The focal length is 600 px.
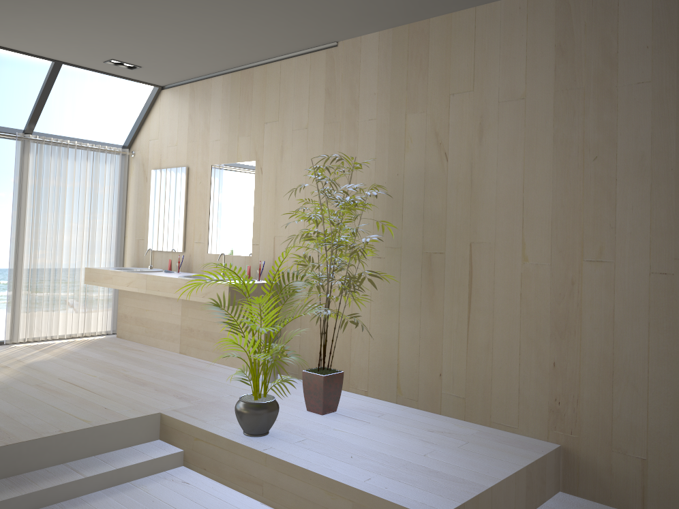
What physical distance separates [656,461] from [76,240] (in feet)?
18.2

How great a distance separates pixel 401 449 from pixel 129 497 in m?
1.49

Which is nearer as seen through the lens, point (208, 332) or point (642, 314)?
point (642, 314)

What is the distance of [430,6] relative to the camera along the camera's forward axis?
13.1 feet

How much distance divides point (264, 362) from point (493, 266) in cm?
159

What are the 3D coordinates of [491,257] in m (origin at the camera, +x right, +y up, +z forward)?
(0.98, -0.02, 3.90)

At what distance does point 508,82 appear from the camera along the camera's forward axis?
381 centimetres

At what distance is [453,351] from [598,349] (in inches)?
37.4

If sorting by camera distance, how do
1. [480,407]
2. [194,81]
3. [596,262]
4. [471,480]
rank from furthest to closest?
1. [194,81]
2. [480,407]
3. [596,262]
4. [471,480]

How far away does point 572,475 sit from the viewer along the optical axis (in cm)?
357

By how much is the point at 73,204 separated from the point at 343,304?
3.41 metres

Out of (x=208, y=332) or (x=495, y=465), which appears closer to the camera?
(x=495, y=465)

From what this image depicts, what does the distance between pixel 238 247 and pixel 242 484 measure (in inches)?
101

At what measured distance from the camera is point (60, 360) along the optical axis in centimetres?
540

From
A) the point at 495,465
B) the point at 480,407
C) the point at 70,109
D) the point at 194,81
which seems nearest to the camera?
the point at 495,465

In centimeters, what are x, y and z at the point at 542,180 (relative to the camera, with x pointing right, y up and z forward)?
(124, 45, 367)

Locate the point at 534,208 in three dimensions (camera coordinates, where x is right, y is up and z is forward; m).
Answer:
(1.20, 0.29, 3.71)

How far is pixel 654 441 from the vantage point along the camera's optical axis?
3.28 meters

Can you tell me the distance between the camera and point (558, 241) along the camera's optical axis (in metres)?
3.61

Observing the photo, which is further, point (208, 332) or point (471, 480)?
point (208, 332)

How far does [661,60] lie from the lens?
323 centimetres

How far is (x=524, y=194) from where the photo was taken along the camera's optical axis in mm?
3748

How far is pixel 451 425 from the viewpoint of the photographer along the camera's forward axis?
3.91 metres
